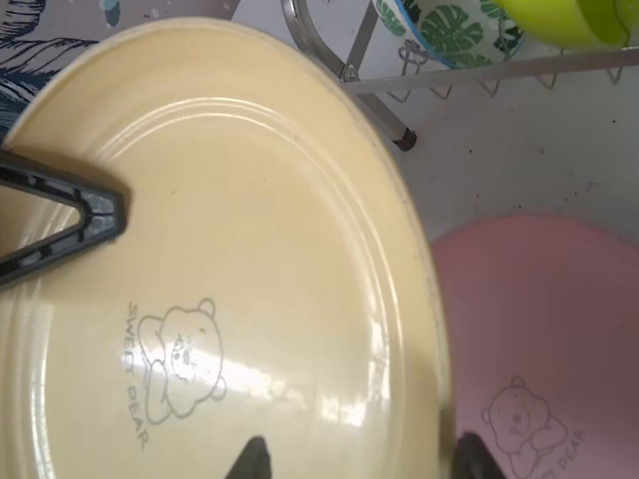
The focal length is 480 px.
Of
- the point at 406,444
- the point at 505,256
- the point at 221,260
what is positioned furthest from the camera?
the point at 505,256

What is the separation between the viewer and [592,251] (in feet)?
0.750

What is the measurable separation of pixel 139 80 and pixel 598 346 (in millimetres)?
229

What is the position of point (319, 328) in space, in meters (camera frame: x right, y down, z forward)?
(0.001, 0.023, 0.140)

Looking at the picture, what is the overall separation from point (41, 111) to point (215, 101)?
7.6cm

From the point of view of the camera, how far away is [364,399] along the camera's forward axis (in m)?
0.129

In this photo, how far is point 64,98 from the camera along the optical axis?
0.182m

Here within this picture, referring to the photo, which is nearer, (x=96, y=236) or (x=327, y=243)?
(x=327, y=243)

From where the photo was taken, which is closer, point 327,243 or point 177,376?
point 327,243

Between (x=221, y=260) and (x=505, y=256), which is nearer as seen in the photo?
(x=221, y=260)

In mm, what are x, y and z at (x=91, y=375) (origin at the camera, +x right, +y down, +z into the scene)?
(-84, 46, 195)

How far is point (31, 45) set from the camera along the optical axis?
630 millimetres

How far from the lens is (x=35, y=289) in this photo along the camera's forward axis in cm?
20.7

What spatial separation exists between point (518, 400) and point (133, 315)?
0.621 feet

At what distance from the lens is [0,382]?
0.668ft

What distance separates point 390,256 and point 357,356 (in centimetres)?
2.9

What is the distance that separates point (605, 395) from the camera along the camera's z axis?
0.222m

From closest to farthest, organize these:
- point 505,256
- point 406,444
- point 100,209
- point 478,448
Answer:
point 478,448
point 406,444
point 100,209
point 505,256

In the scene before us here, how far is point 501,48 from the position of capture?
0.270 meters

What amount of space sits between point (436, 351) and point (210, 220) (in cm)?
9.6

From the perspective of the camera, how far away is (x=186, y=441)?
0.556 ft

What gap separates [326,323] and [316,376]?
0.015 metres

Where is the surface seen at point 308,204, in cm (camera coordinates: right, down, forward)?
(-0.2, -1.0, 13.9)
